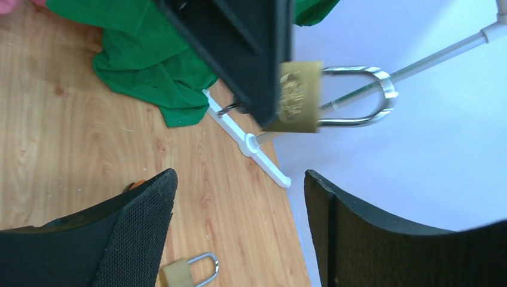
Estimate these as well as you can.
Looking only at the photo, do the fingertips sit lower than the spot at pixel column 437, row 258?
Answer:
no
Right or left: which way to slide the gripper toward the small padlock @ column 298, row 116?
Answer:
right
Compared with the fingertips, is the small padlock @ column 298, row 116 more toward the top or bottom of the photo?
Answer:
top
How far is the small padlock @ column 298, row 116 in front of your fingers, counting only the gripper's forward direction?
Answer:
about 12 mm
